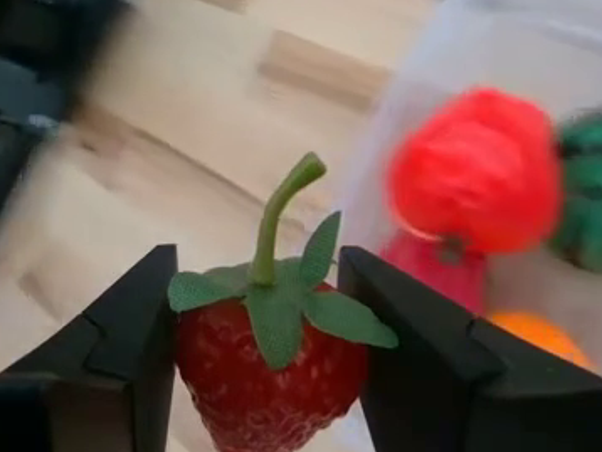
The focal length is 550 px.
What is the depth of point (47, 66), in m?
0.380
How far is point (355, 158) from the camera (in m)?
0.288
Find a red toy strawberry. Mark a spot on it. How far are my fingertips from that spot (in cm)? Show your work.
Where the fingertips would meet: pixel (273, 268), depth ≈ 10.9 cm
Red toy strawberry: pixel (274, 331), depth ≈ 8.2 cm
Forward = object depth − fingertip depth = 8.2 − 10.9 = -2.7 cm
Right of the fingertips ≈ -0.2 cm
Down from the fingertips ≈ 0.5 cm
Total distance = √(forward² + right² + down²) = √((-2.7)² + (-0.2)² + 0.5²) = 2.8 cm
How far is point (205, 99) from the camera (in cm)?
34.2
